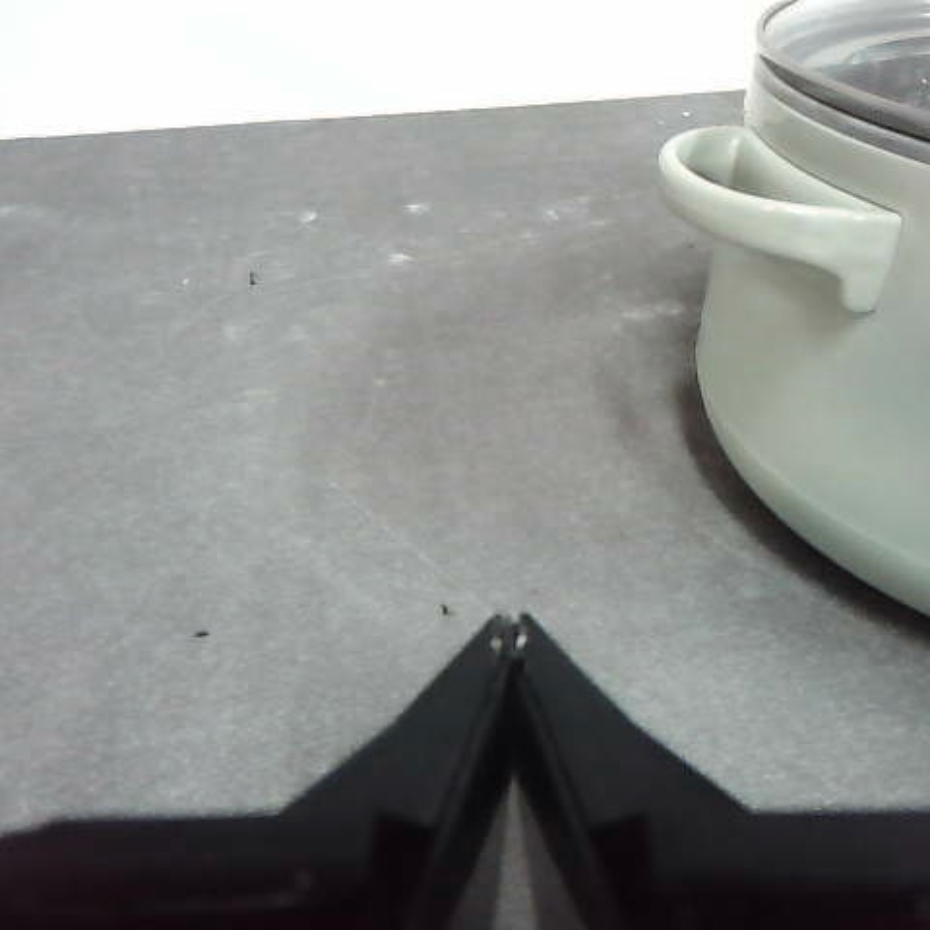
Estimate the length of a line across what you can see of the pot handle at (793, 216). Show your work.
Actual span ~ 6.6 cm
Endpoints: (663, 146), (888, 268)
Apparent span = sqrt((888 - 663)**2 + (268 - 146)**2) = 256 px
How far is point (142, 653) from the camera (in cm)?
25.8
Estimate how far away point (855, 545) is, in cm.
24.4
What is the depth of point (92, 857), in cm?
5.4
